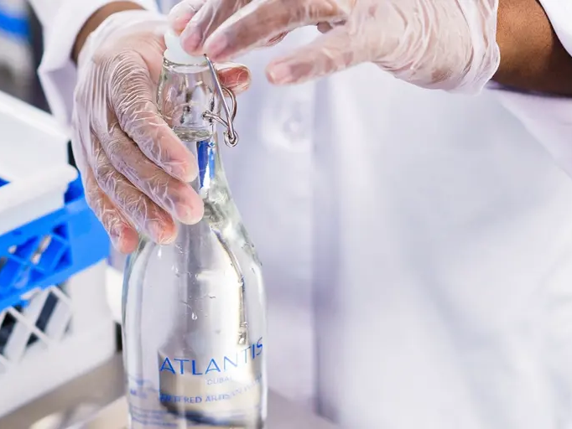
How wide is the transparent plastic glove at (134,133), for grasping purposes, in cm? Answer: 11.4
